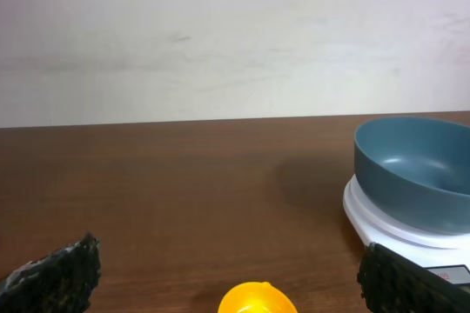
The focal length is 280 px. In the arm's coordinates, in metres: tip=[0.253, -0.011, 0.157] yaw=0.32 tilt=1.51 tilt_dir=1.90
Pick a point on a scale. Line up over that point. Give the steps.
Scale: pixel (469, 259)
Going straight down, the gripper lands: below the image
Gap right in the image ≈ 0.224 m
Gap up in the image ≈ 0.121 m
Image right, in the arm's axes = (cos(yaw), sin(yaw)) = (cos(0.32), sin(0.32)) = (0.949, 0.315)
Image up, in the arm's axes = (-sin(yaw), cos(yaw)) = (-0.315, 0.949)
Move = gap right * image right + gap up * image up = 0.224 * (0.949, 0.315) + 0.121 * (-0.315, 0.949) = (0.174, 0.185) m
Goal = tip + move = (0.253, -0.011) + (0.174, 0.185) = (0.427, 0.174) m
Distance to move = sqrt(0.174^2 + 0.185^2) = 0.254 m
Lined up before the move (within 0.02 m)? 0.254 >= 0.02, so no
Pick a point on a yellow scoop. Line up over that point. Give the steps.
Yellow scoop: pixel (254, 296)
Going straight down, the gripper lands: below the image
Gap right in the image ≈ 0.014 m
Gap up in the image ≈ 0.078 m
Image right, in the arm's axes = (cos(yaw), sin(yaw)) = (cos(0.32), sin(0.32)) = (0.949, 0.315)
Image up, in the arm's axes = (-sin(yaw), cos(yaw)) = (-0.315, 0.949)
Move = gap right * image right + gap up * image up = 0.014 * (0.949, 0.315) + 0.078 * (-0.315, 0.949) = (-0.011, 0.078) m
Goal = tip + move = (0.253, -0.011) + (-0.011, 0.078) = (0.242, 0.067) m
Distance to move = sqrt((-0.011)^2 + 0.078^2) = 0.079 m
Lined up before the move (within 0.02 m)? 0.079 >= 0.02, so no
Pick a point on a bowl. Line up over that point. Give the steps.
Bowl: pixel (434, 164)
Going straight down, the gripper lands: below the image
Gap right in the image ≈ 0.253 m
Gap up in the image ≈ 0.242 m
Image right, in the arm's axes = (cos(yaw), sin(yaw)) = (cos(0.32), sin(0.32)) = (0.949, 0.315)
Image up, in the arm's axes = (-sin(yaw), cos(yaw)) = (-0.315, 0.949)
Move = gap right * image right + gap up * image up = 0.253 * (0.949, 0.315) + 0.242 * (-0.315, 0.949) = (0.164, 0.309) m
Goal = tip + move = (0.253, -0.011) + (0.164, 0.309) = (0.417, 0.298) m
Distance to move = sqrt(0.164^2 + 0.309^2) = 0.350 m
Lined up before the move (within 0.02 m)? 0.350 >= 0.02, so no
